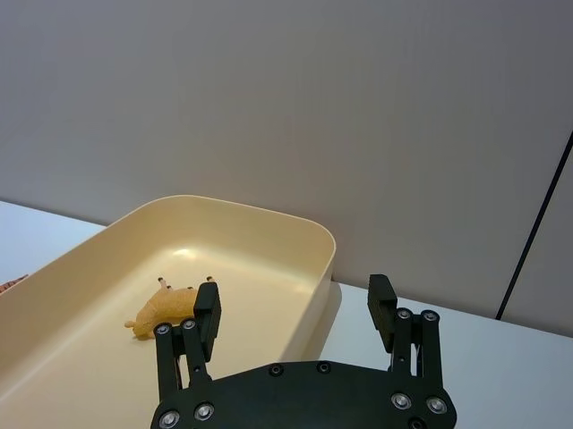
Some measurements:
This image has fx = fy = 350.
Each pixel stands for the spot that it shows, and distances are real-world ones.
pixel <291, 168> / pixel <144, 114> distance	18.0 cm
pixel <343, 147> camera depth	32.3 cm
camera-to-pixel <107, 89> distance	39.3 cm
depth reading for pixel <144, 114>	39.3 cm
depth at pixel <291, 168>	35.8 cm
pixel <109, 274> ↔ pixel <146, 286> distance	4.3 cm
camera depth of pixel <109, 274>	39.1 cm
